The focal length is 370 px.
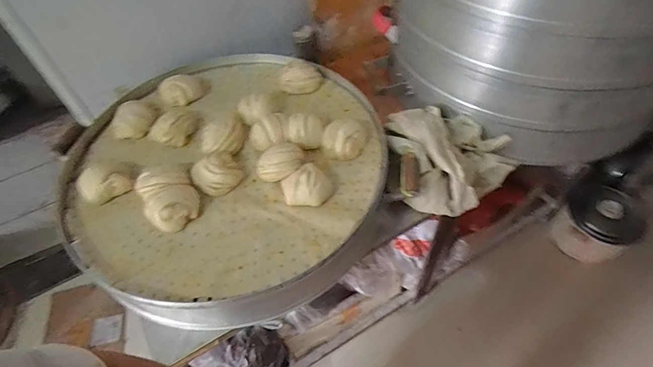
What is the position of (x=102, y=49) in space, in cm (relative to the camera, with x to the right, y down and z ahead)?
(-58.3, -35.0, 96.9)

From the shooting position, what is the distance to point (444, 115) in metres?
0.84

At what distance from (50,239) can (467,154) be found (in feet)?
5.93

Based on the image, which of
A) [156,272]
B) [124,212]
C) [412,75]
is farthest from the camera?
[412,75]

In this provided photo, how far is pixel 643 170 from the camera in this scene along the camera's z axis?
151.5 centimetres

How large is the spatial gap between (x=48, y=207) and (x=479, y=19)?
6.370 feet

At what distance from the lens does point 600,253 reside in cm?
134.2

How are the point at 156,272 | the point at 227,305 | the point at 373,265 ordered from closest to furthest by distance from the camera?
the point at 227,305, the point at 156,272, the point at 373,265

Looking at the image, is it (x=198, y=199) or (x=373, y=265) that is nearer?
(x=198, y=199)

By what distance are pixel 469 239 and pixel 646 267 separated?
68.1 cm

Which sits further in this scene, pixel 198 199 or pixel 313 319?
pixel 313 319

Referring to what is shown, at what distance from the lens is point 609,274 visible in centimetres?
132.6

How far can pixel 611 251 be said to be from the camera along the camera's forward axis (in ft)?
4.41

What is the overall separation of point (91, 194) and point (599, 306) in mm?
1576

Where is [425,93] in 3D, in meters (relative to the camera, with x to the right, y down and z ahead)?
(0.241, -0.218, 0.905)

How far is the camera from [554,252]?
1373 millimetres

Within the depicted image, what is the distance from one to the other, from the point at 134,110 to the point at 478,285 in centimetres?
124.8

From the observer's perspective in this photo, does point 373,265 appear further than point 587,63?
Yes

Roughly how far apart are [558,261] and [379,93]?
976mm

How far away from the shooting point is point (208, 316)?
25.01 inches

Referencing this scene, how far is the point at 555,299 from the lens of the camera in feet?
4.31

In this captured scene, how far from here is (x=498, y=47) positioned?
73.4 centimetres

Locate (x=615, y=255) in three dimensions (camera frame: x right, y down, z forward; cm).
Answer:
(103.8, 25.8, 134.0)
